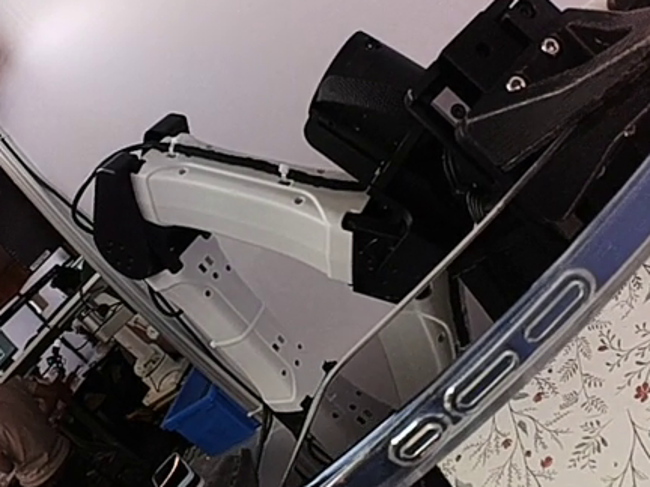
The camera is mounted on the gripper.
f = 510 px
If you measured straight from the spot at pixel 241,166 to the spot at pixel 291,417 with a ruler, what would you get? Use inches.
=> 10.7 in
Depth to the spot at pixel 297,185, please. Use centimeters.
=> 32.9 cm
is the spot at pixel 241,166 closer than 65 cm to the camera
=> Yep
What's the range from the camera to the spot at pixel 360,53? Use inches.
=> 9.7 in
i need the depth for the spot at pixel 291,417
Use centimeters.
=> 49.7 cm
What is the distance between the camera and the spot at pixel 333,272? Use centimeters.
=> 32.3 cm
